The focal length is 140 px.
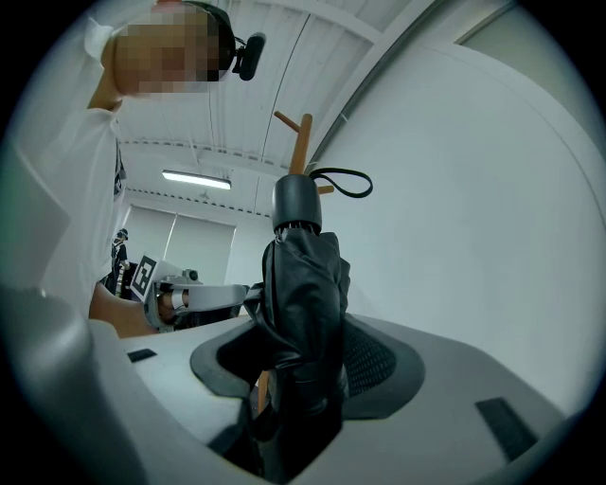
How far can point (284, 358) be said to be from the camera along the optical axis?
0.080 metres

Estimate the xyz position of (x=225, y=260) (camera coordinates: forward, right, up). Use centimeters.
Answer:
(328.7, -196.9, -47.2)

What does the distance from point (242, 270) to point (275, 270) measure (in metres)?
3.581

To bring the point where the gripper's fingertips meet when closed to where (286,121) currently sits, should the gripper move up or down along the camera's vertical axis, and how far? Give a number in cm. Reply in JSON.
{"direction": "up", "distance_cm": 39.2}

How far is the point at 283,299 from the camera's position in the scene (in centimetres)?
8.9

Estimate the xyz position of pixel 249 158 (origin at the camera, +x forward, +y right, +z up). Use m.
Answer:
(1.916, -0.841, 1.269)

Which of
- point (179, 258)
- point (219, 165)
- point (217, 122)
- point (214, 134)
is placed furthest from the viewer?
point (179, 258)

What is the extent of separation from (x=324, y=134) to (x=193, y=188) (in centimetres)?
303.3

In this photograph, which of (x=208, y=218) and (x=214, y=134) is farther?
(x=208, y=218)

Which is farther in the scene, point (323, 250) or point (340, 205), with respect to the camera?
point (340, 205)

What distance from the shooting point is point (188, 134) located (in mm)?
1376

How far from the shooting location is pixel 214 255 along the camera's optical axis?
3216mm

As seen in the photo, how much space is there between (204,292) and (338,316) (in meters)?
0.169

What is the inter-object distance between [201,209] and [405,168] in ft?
13.811

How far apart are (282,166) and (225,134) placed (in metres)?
0.937

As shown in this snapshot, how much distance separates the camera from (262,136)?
155.5 centimetres

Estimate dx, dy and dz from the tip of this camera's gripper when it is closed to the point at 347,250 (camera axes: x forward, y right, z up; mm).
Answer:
(708, 254, 3)

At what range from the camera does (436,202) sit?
379 mm

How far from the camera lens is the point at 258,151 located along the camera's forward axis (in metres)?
1.786

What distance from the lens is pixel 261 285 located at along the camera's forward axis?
10.2 centimetres

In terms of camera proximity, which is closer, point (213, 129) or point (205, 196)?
point (213, 129)

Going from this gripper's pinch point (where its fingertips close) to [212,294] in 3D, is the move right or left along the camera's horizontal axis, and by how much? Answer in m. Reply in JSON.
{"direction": "left", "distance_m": 0.114}

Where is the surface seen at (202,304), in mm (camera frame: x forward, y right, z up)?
(153, -133, -81)

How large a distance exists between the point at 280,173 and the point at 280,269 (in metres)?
2.246

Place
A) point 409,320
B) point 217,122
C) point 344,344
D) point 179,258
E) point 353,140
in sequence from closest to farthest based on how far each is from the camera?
point 344,344 < point 409,320 < point 353,140 < point 217,122 < point 179,258

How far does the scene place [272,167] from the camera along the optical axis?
79.43 inches

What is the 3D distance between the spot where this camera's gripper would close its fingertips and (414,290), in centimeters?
49.3
